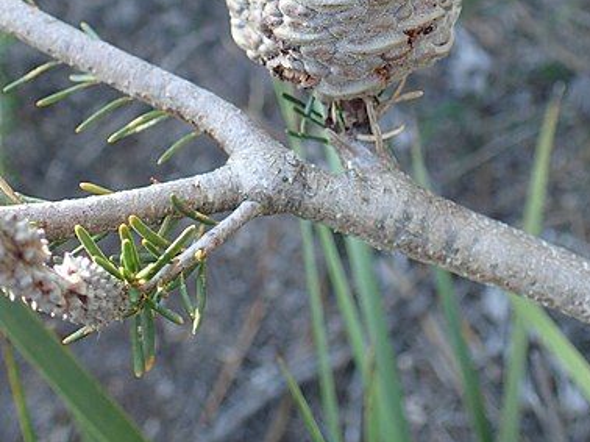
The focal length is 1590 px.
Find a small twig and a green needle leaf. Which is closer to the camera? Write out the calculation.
Small twig: pixel (206, 244), depth ≈ 26.4 cm
Green needle leaf: pixel (139, 125), depth ≈ 31.0 cm
Compare the depths: 26.4 < 31.0
Answer: small twig
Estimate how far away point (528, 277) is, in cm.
28.8
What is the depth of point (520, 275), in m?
0.288
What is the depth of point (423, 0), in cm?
28.7
